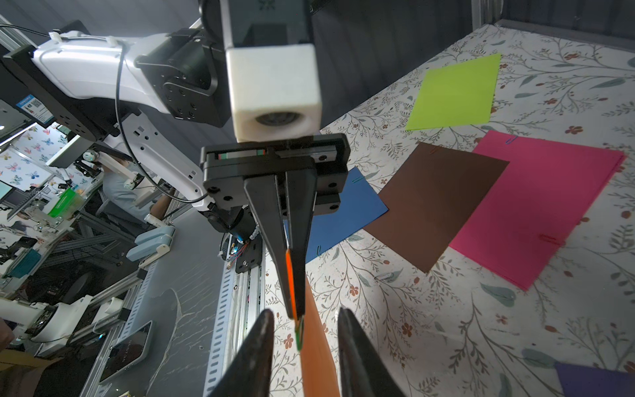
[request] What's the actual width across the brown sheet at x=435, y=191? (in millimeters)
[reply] 207 millimeters
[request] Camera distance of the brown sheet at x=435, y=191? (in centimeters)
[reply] 37.7 centimeters
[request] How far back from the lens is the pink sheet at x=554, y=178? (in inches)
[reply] 11.7 inches
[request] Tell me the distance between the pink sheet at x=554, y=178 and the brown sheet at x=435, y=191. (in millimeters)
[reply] 140 millimeters
